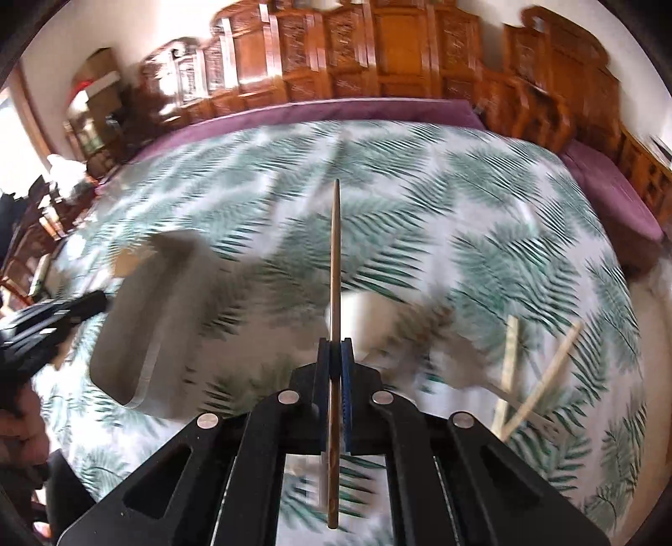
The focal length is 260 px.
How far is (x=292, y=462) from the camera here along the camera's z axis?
0.555 feet

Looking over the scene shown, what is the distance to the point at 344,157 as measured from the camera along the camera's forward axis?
0.395 meters

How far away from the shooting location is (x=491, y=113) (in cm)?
61.4

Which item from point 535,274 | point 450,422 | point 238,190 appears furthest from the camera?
point 238,190

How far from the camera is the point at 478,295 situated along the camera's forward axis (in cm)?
22.7

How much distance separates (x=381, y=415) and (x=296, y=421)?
2.7 cm

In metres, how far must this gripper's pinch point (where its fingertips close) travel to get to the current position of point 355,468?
0.111

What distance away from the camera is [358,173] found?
0.362 m

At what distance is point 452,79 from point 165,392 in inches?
50.20

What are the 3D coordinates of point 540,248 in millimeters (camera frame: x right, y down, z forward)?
(256, -44, 244)

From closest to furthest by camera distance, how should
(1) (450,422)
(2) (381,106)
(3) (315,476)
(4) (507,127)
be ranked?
(1) (450,422) < (3) (315,476) < (4) (507,127) < (2) (381,106)

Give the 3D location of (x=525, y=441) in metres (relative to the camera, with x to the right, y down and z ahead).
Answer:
(0.161, 0.133, 0.142)

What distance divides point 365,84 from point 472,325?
3.663 feet

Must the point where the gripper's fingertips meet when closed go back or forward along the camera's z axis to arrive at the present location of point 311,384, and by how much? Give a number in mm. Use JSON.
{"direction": "back", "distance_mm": 41}

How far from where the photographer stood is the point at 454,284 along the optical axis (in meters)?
0.237

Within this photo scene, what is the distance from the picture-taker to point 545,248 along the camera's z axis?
0.242 metres

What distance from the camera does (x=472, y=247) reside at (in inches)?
10.18

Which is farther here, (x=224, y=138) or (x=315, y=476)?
(x=224, y=138)

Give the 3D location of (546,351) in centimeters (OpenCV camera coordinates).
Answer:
(20.4, 6.5, 18.1)

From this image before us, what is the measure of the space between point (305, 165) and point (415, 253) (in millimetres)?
248

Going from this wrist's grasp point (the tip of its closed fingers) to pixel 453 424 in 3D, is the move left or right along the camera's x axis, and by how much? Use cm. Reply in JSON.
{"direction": "right", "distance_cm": 3.4}

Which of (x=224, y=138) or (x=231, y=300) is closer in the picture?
(x=231, y=300)

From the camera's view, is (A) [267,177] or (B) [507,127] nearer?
(A) [267,177]

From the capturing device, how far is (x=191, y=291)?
0.235 m

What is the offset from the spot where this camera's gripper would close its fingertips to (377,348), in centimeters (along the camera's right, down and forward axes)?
(3.6, 1.9, 8.5)

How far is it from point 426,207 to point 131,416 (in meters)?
0.440

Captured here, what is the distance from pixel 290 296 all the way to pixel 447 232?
0.190 metres
